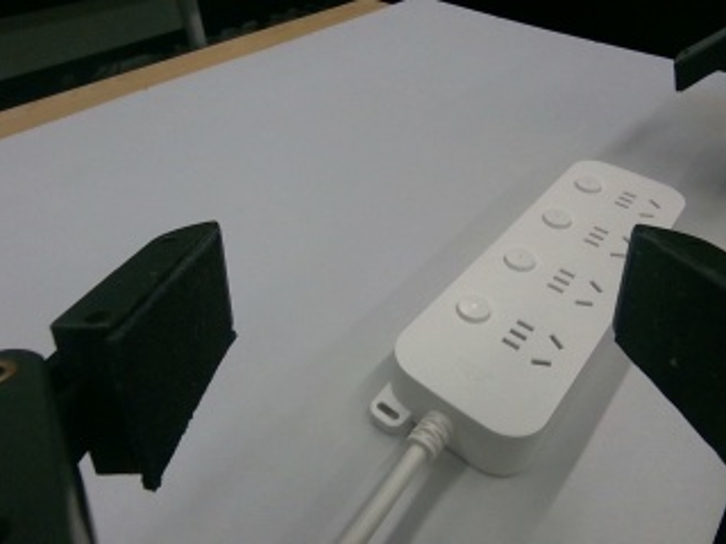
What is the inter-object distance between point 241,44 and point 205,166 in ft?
0.904

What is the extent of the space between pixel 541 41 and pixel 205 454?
55.1cm

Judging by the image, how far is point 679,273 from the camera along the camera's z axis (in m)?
0.083

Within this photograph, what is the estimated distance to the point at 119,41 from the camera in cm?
179.2

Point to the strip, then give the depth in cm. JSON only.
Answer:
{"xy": [543, 307], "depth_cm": 21.7}

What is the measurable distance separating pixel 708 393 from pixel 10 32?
81.64 inches

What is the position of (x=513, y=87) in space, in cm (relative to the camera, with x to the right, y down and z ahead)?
(14.3, -17.5, 45.9)

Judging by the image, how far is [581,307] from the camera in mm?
216

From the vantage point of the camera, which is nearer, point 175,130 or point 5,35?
point 175,130

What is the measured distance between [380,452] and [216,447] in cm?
6.8

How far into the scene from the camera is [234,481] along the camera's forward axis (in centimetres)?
19.7

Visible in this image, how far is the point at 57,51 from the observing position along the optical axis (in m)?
1.702

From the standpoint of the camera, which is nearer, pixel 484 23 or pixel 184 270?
pixel 184 270

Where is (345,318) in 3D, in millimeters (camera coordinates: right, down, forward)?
(-8, 24, 257)

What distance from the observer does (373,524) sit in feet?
0.542

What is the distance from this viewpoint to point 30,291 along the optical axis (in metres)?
0.279

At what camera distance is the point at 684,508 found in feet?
0.594

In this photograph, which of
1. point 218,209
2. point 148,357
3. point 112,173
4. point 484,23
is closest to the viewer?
point 148,357
